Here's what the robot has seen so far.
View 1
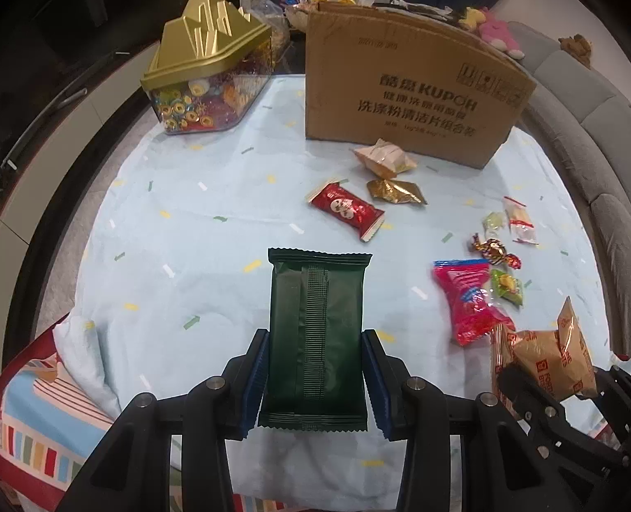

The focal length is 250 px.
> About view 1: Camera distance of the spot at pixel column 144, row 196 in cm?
approx. 22.6 centimetres
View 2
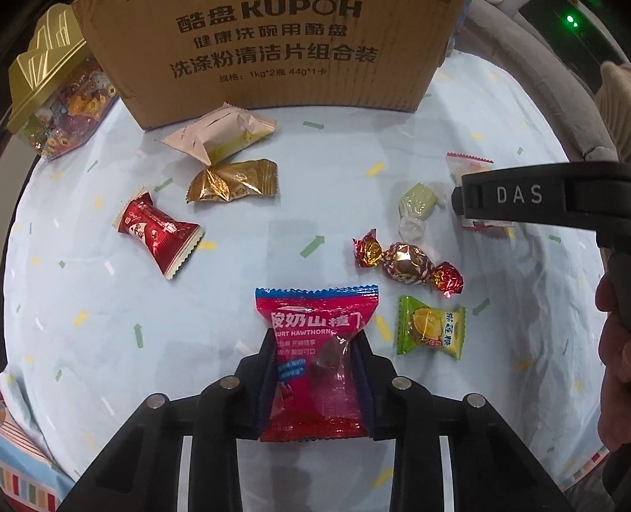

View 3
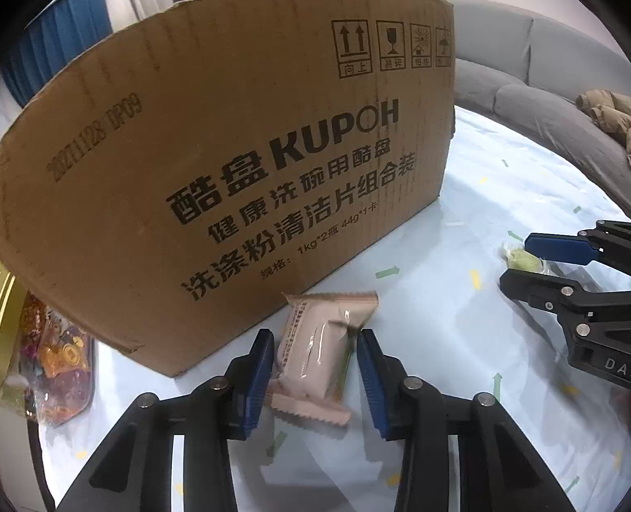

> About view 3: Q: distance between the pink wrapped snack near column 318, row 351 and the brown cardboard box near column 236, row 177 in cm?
approx. 7.2 centimetres
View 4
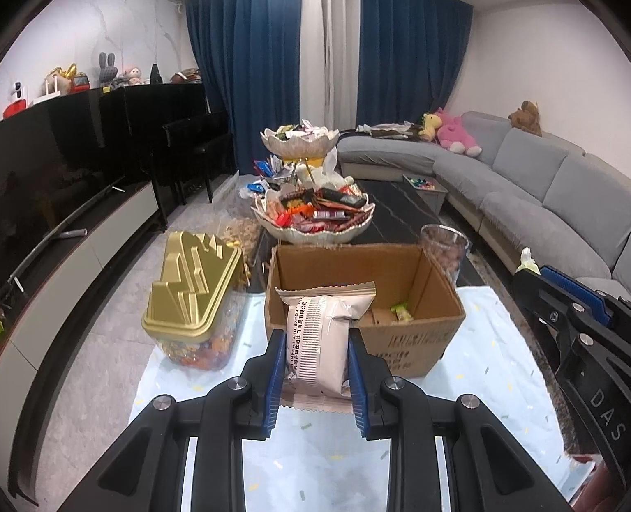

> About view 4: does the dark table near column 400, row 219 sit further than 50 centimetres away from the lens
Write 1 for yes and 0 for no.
1
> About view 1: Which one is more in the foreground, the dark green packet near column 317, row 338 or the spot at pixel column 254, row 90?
the dark green packet near column 317, row 338
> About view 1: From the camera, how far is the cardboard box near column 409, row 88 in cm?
approx. 18.8 centimetres
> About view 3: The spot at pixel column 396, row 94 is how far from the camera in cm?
approx. 9.2 centimetres
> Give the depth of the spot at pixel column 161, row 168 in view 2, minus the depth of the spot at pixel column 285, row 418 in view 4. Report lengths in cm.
-14.1 centimetres
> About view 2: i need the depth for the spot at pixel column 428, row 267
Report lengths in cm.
approx. 12.0 centimetres
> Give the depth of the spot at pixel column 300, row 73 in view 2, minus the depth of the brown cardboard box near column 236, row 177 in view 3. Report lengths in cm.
5.9 centimetres
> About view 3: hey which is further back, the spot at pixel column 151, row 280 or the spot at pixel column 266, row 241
the spot at pixel column 266, row 241
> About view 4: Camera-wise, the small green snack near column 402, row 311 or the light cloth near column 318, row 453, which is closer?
the light cloth
